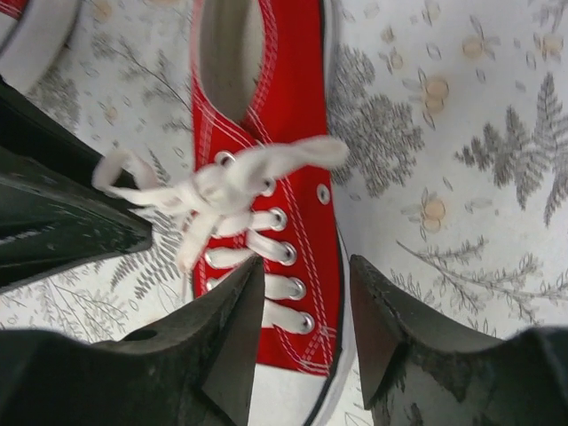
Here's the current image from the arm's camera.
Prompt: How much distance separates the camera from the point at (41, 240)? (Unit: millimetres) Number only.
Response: 165

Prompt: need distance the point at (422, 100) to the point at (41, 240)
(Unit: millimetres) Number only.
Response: 184

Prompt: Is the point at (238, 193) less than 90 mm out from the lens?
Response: no

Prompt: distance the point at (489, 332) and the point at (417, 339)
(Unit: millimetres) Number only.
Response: 145

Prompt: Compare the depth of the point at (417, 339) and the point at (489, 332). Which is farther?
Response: point at (489, 332)

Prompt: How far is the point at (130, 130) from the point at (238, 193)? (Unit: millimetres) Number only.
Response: 137

